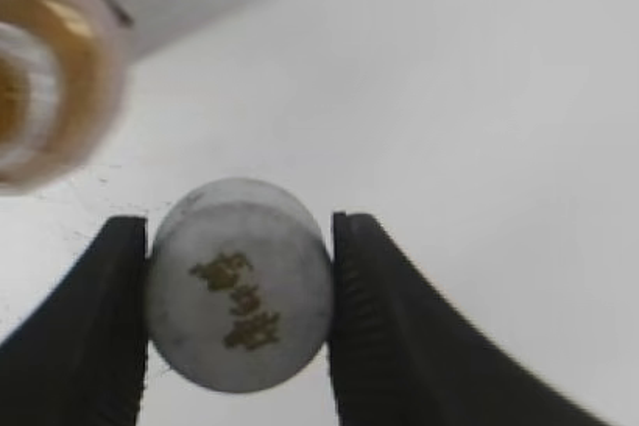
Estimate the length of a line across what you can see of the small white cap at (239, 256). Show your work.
True size ≈ 3.2 cm
Edge pixels: (239, 178), (239, 394)
Apparent size = 394 - 178 = 216 px
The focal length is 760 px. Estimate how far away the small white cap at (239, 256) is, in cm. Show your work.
Depth = focal length × true size / apparent size = 760 × 3.2 / 216 = 11.3 cm
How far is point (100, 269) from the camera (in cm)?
9.8
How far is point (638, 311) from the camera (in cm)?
42.6
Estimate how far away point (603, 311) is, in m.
0.422
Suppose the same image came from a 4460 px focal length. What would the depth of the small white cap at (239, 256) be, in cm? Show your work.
Depth = focal length × true size / apparent size = 4460 × 3.2 / 216 = 66.1 cm
